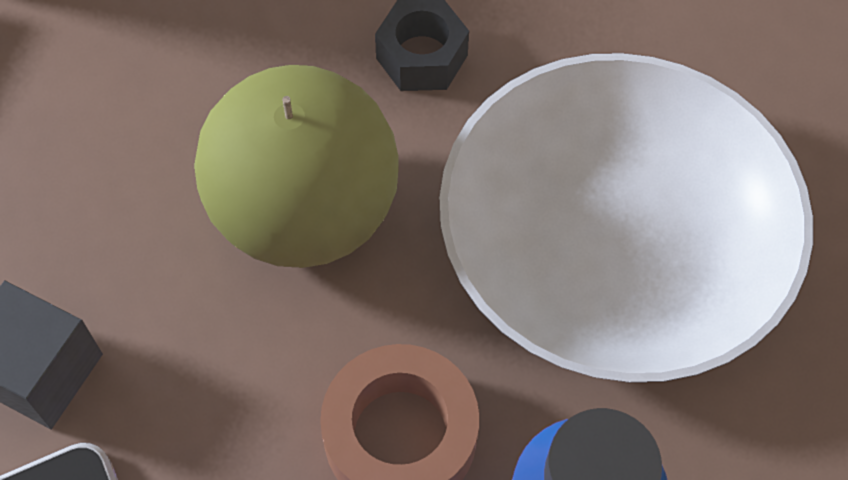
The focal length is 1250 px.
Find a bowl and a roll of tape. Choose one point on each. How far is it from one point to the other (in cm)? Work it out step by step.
Bowl: at (626, 217), depth ≈ 46.5 cm
Roll of tape: at (393, 377), depth ≈ 42.4 cm
Offset across the image ≈ 10.2 cm
Depth offset = 46.5 - 42.4 = 4.1 cm
Distance = √(offset across the image² + depth offset²) = √(10.2² + 4.1²) = 11.0 cm
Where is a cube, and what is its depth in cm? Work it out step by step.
Position in the image: (41, 355)
Edge pixels: (6, 404), (58, 307)
Span in the image = √((58 - 6)² + (404 - 307)²) = 110 px
Real span ≈ 3.8 cm
Depth = focal length · real span / span in the image = 1250 · 3.8 / 110 = 43.2 cm
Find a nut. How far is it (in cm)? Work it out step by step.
Position in the image: (422, 24)
Edge pixels: (375, 45), (467, 45)
Span in the image = 467 - 375 = 92 px
Real span ≈ 3.6 cm
Depth = focal length · real span / span in the image = 1250 · 3.6 / 92 = 48.9 cm
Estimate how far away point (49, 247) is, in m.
0.462
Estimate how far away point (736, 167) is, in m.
0.464
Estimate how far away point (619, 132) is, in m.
0.478
